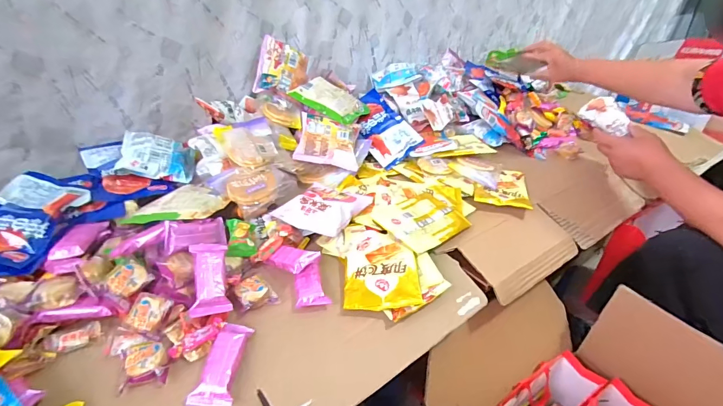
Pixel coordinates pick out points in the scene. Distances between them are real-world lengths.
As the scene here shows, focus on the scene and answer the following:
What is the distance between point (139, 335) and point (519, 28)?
1.361 metres

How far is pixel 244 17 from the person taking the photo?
0.726m

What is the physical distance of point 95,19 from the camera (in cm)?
58.5

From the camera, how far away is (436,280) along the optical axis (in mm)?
532

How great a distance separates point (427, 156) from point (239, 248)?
16.79 inches

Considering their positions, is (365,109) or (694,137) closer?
(365,109)

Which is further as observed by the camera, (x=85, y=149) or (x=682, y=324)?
(x=85, y=149)

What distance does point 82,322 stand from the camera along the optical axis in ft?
1.535

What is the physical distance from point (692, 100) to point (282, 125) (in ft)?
2.900

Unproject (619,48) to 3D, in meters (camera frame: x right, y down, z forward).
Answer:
(1.203, -0.720, 1.750)

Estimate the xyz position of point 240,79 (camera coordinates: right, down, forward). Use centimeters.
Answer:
(-25.3, -25.9, 78.4)

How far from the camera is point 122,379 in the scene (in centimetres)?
40.5

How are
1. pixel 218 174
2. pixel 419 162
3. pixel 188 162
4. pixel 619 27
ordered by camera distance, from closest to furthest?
pixel 218 174 → pixel 188 162 → pixel 419 162 → pixel 619 27

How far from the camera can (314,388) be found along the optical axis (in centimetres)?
42.7

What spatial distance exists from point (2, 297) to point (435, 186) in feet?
2.081

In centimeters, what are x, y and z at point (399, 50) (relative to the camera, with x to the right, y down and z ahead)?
(10.1, -41.1, 100.9)

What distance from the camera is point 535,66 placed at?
3.282 feet

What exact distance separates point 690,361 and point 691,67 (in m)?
0.619

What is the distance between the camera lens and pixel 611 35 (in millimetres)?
1645

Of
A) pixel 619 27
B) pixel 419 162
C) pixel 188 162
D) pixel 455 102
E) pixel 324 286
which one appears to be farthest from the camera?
pixel 619 27

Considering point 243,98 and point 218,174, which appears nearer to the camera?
point 218,174

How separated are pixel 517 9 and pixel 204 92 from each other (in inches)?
40.06

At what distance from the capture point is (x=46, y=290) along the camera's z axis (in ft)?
1.457
